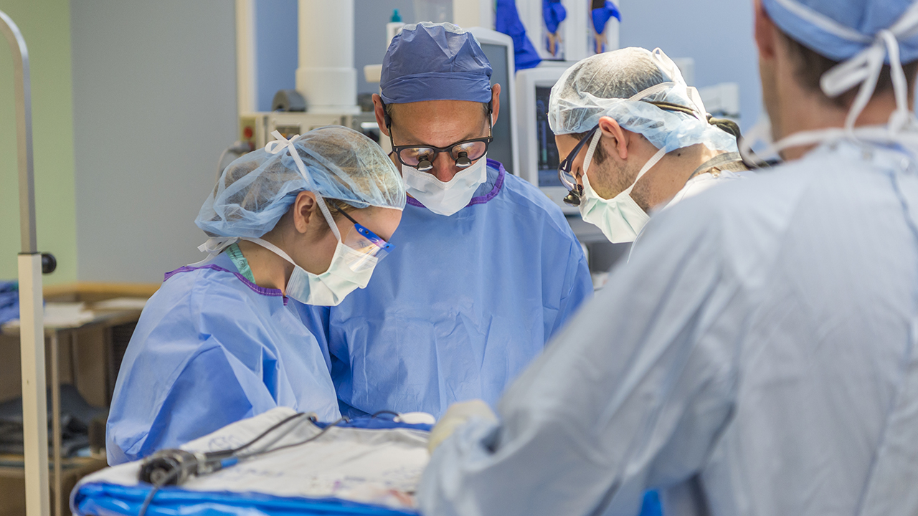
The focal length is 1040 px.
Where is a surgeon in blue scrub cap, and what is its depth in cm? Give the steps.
Location: (452, 246)
Opposite edges: (439, 414), (461, 29)
Apparent span = √((461 − 439)² + (414 − 29)²) = 386 px
Real span ≈ 54.6 cm
Distance from the camera = focal length × real span ÷ apparent span = 1040 × 54.6 ÷ 386 = 147.1 cm
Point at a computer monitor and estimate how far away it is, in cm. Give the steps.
Location: (540, 130)
Opposite edges: (533, 68), (564, 211)
Apparent span = √((564 − 533)² + (211 − 68)²) = 146 px
Real span ≈ 27.7 cm
Distance from the camera = focal length × real span ÷ apparent span = 1040 × 27.7 ÷ 146 = 197.3 cm
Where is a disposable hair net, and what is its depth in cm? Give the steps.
Location: (285, 179)
Opposite edges: (202, 206), (391, 160)
Apparent span = √((391 − 202)² + (206 − 160)²) = 195 px
Real span ≈ 25.3 cm
Distance from the camera = focal length × real span ÷ apparent span = 1040 × 25.3 ÷ 195 = 134.9 cm
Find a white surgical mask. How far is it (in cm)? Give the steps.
Location: (328, 279)
Opposite edges: (243, 239), (372, 274)
Apparent span = √((372 − 243)² + (274 − 239)²) = 134 px
Real span ≈ 17.8 cm
Distance from the camera = focal length × real span ÷ apparent span = 1040 × 17.8 ÷ 134 = 138.1 cm
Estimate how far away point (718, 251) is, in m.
0.809
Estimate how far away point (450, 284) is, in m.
1.474
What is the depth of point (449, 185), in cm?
147.8
